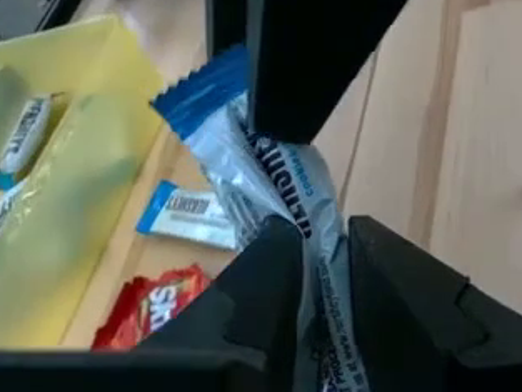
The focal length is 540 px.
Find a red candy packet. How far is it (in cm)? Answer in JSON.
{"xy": [154, 299], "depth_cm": 26.7}
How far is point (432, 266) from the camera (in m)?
0.081
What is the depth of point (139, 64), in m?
0.345
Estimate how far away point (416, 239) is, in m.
0.226
